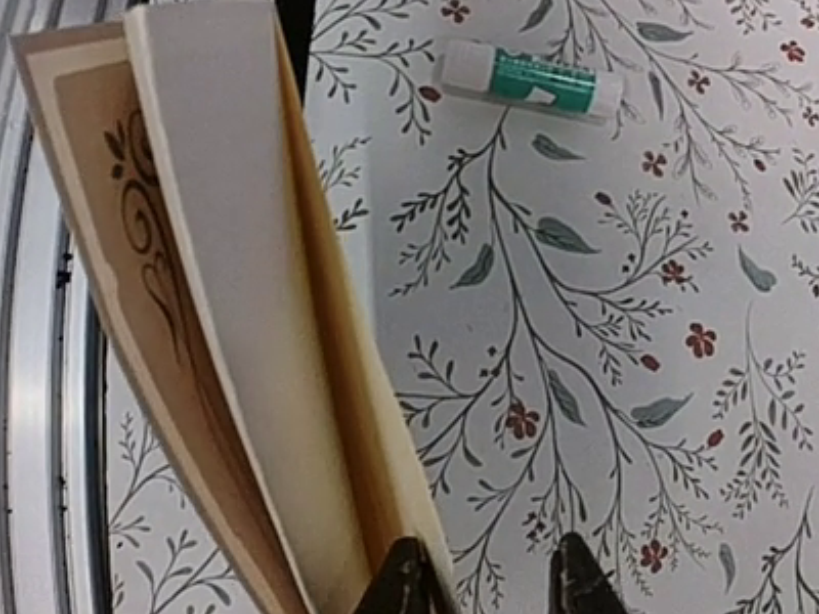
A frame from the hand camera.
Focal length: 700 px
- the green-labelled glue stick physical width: 1.0 in.
